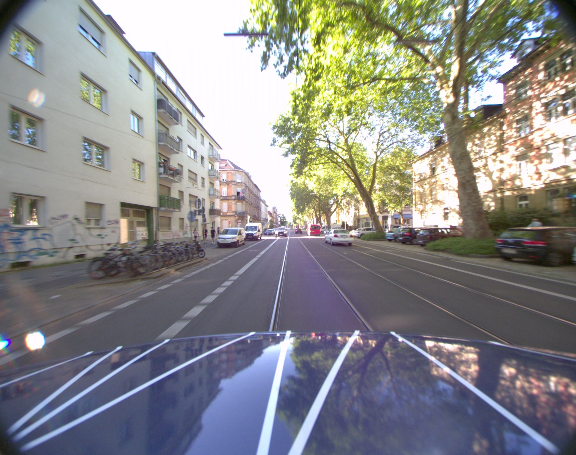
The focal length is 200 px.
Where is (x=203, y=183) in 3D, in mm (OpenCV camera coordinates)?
(-10992, -5936, 25812)

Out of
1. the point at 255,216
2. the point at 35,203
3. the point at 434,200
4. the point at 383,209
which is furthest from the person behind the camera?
the point at 255,216

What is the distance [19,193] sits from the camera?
26.5 feet

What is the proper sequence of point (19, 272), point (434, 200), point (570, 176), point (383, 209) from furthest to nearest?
point (383, 209), point (434, 200), point (570, 176), point (19, 272)

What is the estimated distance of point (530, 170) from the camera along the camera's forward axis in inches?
696

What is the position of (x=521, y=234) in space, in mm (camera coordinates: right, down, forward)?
(9369, 204, 8176)

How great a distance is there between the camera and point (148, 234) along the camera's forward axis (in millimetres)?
15958

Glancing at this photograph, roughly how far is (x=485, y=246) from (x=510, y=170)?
16031 mm

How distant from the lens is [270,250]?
53.2 ft

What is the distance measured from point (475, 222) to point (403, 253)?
3918mm

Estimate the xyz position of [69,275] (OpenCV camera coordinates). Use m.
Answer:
(-8.49, 1.78, 7.81)

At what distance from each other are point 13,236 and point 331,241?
55.1ft

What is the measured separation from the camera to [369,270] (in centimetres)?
771

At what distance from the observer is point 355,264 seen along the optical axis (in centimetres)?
884

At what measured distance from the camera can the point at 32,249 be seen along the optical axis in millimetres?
8486

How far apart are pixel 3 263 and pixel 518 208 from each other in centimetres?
3424

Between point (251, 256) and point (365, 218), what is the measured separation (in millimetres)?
51091

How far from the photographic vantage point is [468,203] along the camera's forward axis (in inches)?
435

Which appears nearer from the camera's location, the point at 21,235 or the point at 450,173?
the point at 21,235

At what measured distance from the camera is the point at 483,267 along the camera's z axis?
8.47 m

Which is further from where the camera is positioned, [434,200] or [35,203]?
[434,200]

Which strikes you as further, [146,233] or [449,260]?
[146,233]

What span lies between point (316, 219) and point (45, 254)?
73418mm
